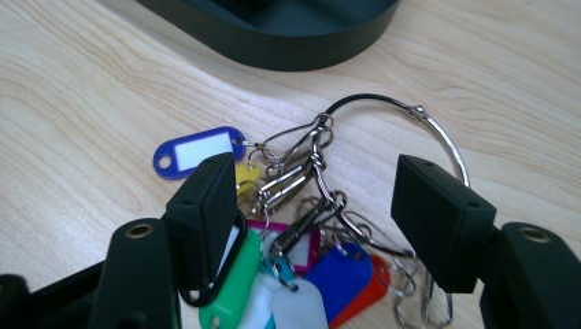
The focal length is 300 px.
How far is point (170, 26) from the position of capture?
17.8cm

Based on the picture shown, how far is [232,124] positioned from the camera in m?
0.16

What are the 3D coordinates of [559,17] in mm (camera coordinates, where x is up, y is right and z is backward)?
(100, 183, -202)

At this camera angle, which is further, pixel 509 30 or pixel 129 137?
pixel 509 30

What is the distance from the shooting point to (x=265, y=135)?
161 millimetres

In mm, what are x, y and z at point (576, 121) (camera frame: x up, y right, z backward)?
(26, 171, -177)

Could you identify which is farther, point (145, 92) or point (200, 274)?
point (145, 92)

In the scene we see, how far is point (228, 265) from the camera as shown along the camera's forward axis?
127mm

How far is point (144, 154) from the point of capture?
0.503 ft

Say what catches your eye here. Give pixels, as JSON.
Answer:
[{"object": "large wire ring", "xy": [424, 124]}]

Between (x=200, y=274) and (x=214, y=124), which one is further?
(x=214, y=124)

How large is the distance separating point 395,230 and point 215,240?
0.10 meters

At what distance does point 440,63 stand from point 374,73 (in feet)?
0.14

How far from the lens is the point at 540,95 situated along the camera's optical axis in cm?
18.1

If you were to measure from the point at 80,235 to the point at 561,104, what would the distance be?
27.6cm

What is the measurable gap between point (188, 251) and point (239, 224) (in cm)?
5.9

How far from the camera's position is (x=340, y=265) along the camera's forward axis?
0.438ft

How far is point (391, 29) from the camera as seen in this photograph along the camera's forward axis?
18.9 centimetres
